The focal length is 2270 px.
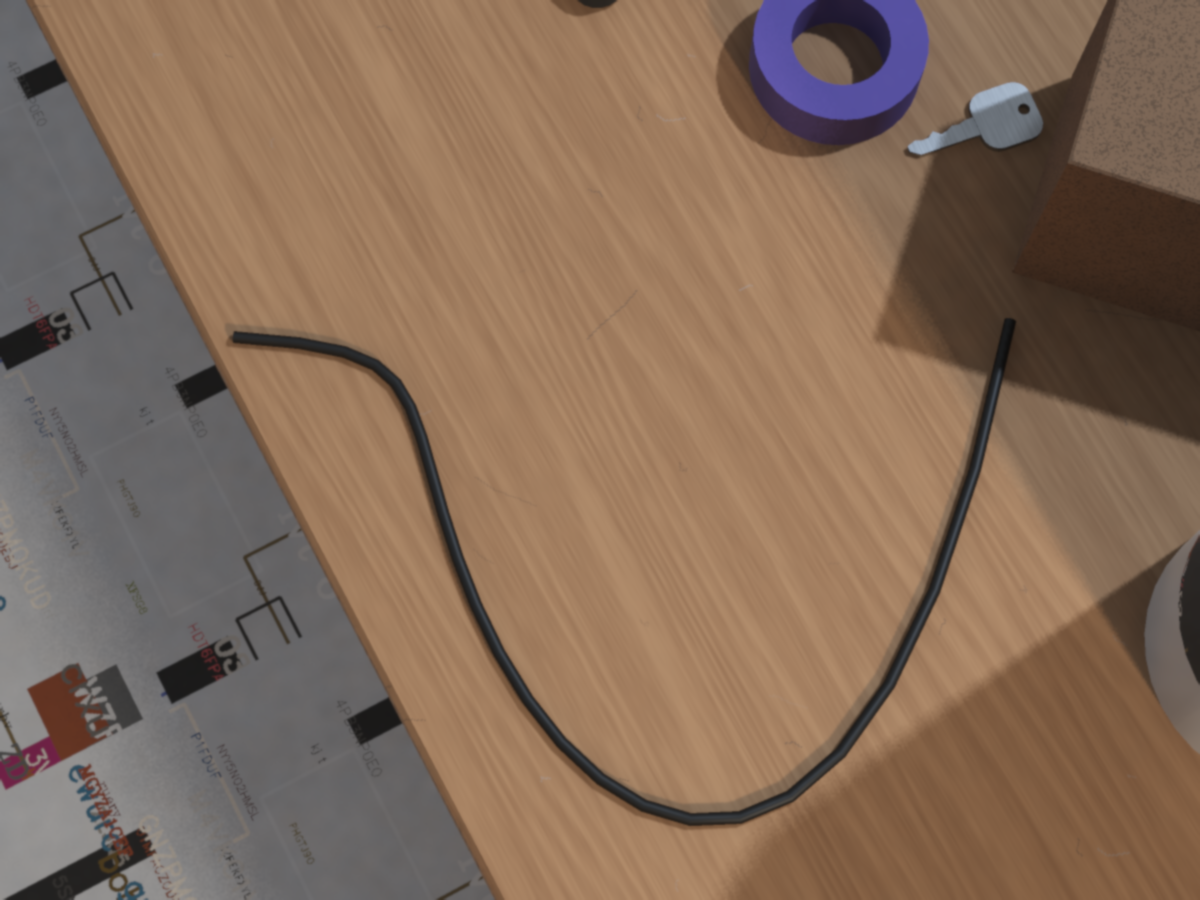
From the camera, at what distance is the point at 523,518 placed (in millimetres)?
698

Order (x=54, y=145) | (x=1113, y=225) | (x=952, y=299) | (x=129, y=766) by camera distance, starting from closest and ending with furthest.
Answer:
1. (x=1113, y=225)
2. (x=952, y=299)
3. (x=129, y=766)
4. (x=54, y=145)

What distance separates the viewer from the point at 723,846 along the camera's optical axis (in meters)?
0.67

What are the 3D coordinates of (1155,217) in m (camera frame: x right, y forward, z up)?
(0.161, 0.656, 0.067)

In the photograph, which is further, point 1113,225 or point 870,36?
point 870,36

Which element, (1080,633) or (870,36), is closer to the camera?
(1080,633)

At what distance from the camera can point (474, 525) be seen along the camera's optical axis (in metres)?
0.70

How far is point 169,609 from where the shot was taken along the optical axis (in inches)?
52.13

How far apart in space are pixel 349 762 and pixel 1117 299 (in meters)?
0.70

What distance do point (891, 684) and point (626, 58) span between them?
0.732 ft

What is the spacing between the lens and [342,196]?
2.390 ft

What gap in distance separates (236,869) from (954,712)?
2.274 ft

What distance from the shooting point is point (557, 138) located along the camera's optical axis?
0.73 m

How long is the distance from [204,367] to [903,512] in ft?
2.46

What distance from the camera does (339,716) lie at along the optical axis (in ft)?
4.29

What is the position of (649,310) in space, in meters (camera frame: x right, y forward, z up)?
(0.016, 0.718, 0.044)

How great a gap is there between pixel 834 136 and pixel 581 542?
0.513 feet

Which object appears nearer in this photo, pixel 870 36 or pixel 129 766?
pixel 870 36

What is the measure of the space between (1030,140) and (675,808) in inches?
9.71

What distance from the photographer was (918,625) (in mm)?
686

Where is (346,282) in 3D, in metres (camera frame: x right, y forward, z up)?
(-0.080, 0.720, 0.053)

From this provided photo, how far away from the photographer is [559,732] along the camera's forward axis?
67.5 cm

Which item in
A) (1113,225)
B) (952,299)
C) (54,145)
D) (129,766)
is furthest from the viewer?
(54,145)
